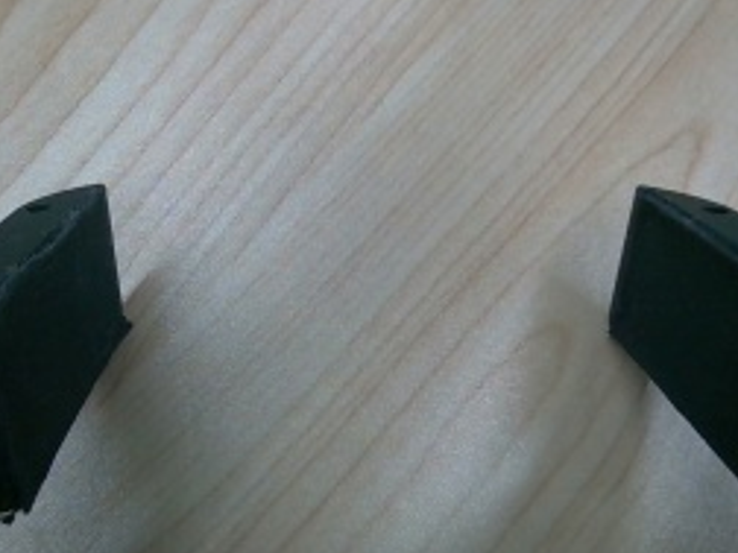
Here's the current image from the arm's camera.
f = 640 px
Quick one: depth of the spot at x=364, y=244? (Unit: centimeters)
10.9 centimeters or so.
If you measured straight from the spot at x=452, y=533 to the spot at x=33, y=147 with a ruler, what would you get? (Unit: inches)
Roughly 3.8 inches in a straight line.
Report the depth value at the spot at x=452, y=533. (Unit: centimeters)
I'd estimate 9.6 centimeters.
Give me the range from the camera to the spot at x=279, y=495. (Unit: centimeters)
Looks like 9.4 centimeters.
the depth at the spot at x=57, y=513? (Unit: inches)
The spot at x=57, y=513 sits about 3.6 inches away.
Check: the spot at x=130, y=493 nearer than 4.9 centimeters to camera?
No.
